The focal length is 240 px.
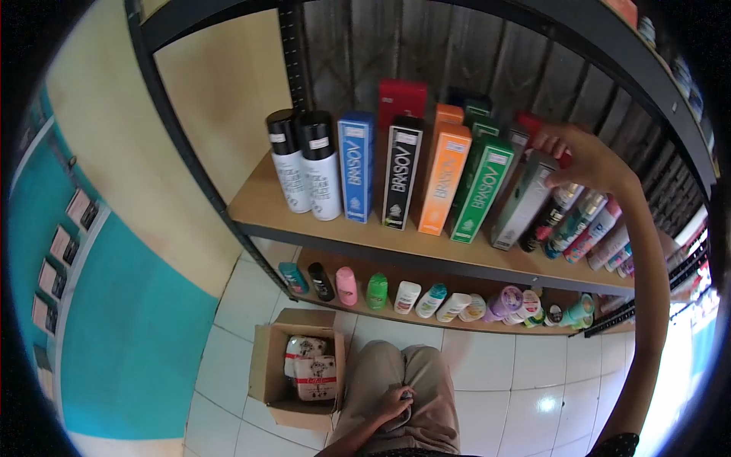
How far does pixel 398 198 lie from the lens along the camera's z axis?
321mm

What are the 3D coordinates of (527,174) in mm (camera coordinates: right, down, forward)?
(211, -83, 249)

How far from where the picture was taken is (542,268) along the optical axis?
326 mm

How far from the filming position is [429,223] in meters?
0.350

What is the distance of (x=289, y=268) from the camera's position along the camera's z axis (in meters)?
0.605

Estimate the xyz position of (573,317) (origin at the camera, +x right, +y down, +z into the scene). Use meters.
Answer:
(0.760, 0.299, 0.569)

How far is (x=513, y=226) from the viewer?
0.302 meters

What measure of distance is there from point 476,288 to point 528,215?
43.3cm

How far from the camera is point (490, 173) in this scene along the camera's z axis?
24.8cm

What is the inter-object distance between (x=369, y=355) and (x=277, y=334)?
10.51 inches

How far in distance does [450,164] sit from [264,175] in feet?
1.204

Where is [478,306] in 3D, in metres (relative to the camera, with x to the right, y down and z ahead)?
(0.336, 0.212, 0.630)

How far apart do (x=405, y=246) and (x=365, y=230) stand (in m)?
0.074

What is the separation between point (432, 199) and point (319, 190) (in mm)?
157

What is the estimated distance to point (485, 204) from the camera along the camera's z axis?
28.7 centimetres

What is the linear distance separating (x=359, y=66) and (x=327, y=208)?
0.565 m

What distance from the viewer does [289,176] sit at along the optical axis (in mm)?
322

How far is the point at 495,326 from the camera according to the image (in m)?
0.661
